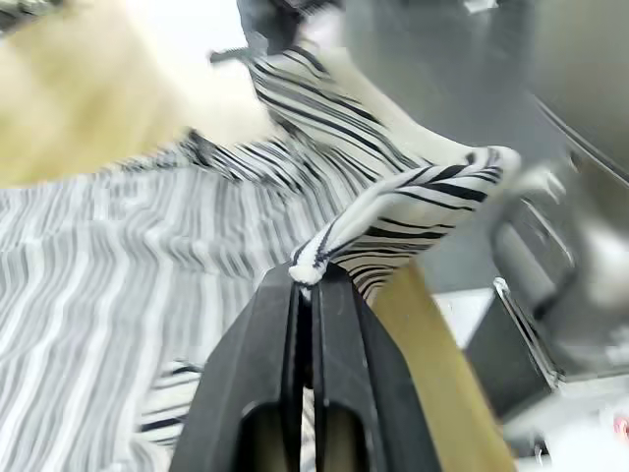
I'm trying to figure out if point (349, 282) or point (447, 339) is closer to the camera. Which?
point (349, 282)
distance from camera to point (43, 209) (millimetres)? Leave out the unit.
283
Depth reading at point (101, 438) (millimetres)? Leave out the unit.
143
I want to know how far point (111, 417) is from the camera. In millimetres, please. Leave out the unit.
149
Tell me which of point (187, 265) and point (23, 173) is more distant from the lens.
point (23, 173)
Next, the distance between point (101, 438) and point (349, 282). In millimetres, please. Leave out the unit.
156
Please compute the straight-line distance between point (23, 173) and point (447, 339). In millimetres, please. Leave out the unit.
467
